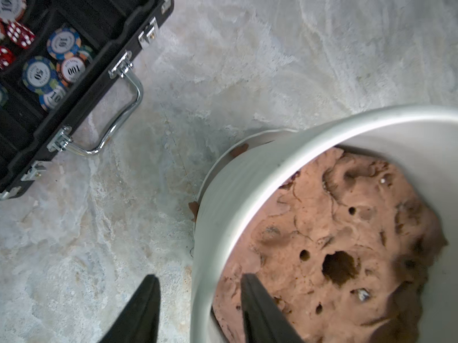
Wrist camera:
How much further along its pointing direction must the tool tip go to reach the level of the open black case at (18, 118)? 17 cm
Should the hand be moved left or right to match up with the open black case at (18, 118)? Left
